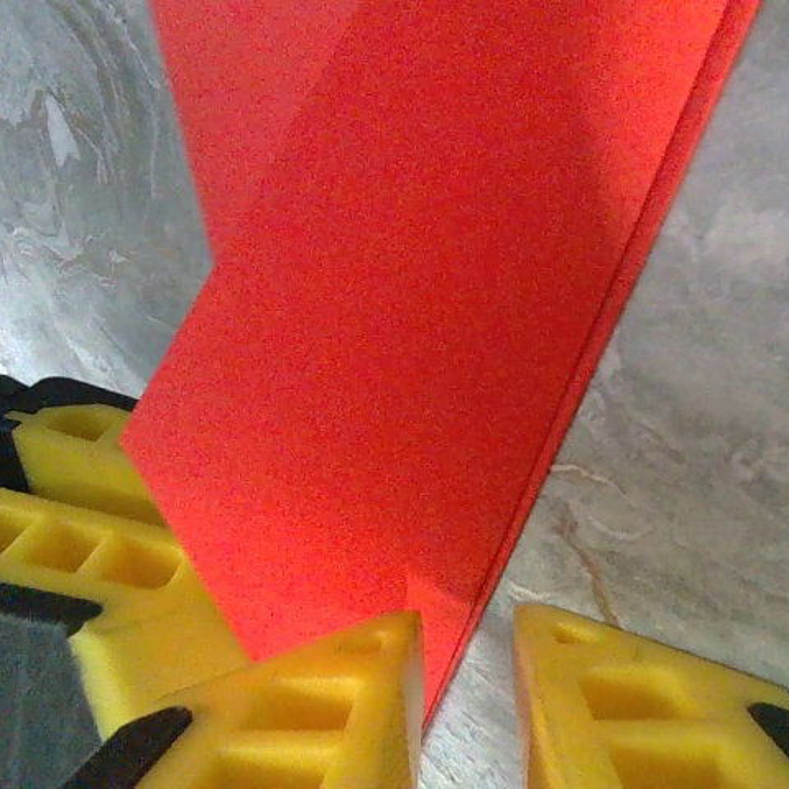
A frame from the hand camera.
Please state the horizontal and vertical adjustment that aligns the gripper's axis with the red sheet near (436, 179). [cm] 0.4 to the left, 6.3 up
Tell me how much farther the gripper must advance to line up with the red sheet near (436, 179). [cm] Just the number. 1.0
